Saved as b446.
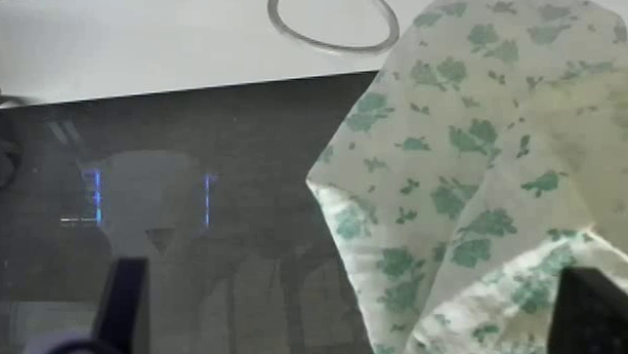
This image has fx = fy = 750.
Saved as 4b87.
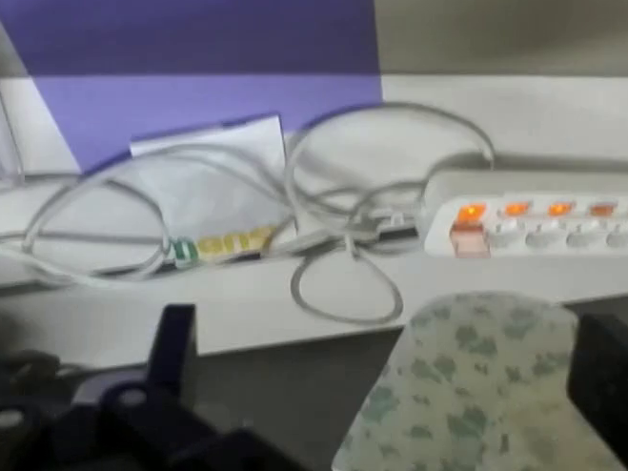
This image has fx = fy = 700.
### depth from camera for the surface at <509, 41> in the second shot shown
~566 millimeters

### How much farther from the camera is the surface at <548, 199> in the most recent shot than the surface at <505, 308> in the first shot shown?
360 millimeters

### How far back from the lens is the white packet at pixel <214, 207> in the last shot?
~623 millimeters

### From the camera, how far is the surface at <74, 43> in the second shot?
~500 millimeters

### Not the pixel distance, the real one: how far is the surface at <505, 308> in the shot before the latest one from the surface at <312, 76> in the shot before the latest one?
~538 millimeters

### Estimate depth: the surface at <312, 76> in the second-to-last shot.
~788 millimeters

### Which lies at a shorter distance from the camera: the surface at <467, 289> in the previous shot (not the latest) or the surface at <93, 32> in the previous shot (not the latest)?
the surface at <467, 289> in the previous shot (not the latest)

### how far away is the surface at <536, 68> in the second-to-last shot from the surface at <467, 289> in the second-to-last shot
~152 millimeters

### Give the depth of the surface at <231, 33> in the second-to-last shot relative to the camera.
~714 millimeters

